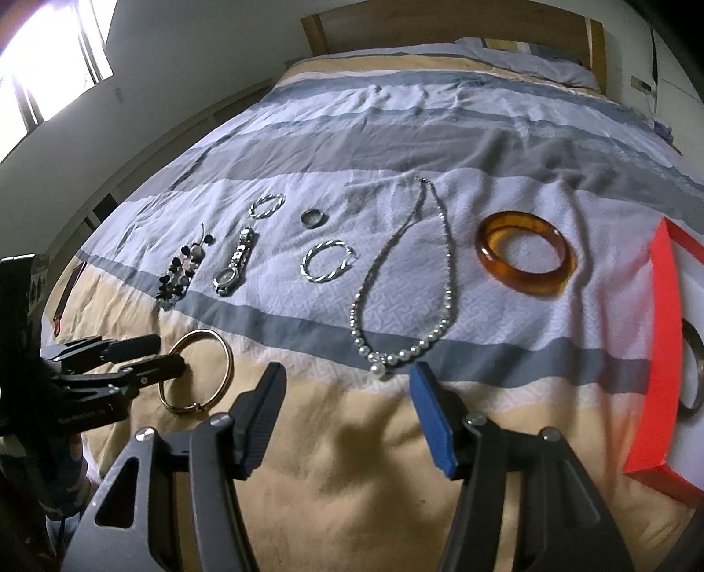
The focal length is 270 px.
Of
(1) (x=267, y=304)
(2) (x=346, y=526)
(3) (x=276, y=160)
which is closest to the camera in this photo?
(2) (x=346, y=526)

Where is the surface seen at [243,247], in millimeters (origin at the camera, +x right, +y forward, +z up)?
(-97, 234, 45)

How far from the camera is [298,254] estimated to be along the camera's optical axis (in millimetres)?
207

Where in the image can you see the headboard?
[440, 22]

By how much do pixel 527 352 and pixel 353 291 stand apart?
0.362 feet

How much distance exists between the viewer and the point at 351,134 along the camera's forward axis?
34.6 cm

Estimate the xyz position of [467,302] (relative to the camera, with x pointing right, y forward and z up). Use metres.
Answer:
(0.070, 0.148, -0.004)

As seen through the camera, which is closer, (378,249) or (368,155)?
(378,249)

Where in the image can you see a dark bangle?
(702, 364)

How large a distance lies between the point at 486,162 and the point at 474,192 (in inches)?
2.56

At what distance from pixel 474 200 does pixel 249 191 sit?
0.258m

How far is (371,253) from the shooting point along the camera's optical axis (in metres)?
0.187

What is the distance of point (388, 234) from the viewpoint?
0.639 ft

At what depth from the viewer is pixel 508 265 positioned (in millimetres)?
150

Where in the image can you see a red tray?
(662, 334)

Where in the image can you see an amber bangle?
(523, 276)

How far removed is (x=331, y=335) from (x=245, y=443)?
9.2cm

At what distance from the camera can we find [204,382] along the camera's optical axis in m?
0.156

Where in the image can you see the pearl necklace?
(413, 350)

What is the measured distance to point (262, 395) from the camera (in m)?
0.092

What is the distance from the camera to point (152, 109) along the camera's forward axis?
2.888ft
